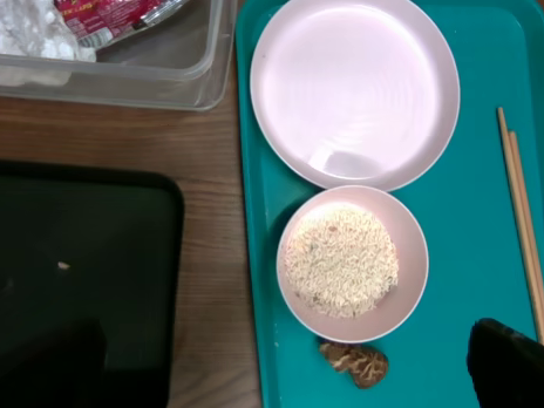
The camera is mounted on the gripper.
How far are the fingers' ends from the brown food scrap at 353,359?
(A) 0.115 m (B) 0.237 m
B
How big is the gap between the gripper tips and the pale pink plate at 355,79?
(A) 0.294 m (B) 0.139 m (C) 0.625 m
A
Which vertical way does the arm shift, in its camera's picture, to aim straight at the teal tray at 491,21?
(A) down (B) up
B
By how much should the gripper move forward to bring its tips level with the teal tray at 491,21?
(A) 0.345 m (B) 0.174 m
A
How far laterally do the gripper fingers have to travel to be aligned with the teal tray at 491,21?
(A) right 0.203 m (B) left 0.203 m
A
